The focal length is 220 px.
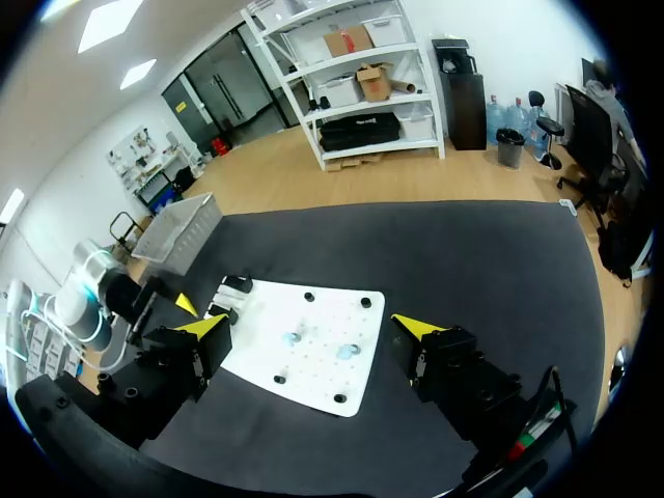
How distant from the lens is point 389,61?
4.408ft

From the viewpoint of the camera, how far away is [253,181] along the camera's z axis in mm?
2550

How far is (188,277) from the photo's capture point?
468 mm

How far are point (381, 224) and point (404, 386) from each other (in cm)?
24.7

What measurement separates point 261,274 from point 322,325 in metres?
0.159

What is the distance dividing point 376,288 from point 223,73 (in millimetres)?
4374

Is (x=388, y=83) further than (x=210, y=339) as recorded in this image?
Yes

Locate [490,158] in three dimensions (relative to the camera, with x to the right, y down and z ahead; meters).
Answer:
(1.449, -0.707, 1.321)

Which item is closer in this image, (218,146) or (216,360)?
(216,360)

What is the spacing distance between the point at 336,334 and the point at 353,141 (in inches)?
74.06

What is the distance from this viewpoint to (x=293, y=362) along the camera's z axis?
0.811 ft

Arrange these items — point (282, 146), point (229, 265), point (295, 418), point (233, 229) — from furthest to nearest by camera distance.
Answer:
point (282, 146), point (233, 229), point (229, 265), point (295, 418)

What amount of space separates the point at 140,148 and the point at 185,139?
118.6 cm

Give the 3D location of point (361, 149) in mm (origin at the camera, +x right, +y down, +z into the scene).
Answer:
(391, -825, 1818)

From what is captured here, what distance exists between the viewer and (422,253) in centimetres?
28.4

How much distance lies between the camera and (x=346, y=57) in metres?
1.190

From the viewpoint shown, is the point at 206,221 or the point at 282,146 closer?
the point at 206,221

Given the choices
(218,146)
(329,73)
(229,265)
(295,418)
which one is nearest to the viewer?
(295,418)

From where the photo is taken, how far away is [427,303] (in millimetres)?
236

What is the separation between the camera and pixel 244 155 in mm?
3492

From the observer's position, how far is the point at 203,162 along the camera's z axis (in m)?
4.334

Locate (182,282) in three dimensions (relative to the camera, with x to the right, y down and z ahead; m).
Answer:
(-0.336, 0.101, 0.464)

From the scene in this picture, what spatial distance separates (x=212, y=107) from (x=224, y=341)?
4.789m
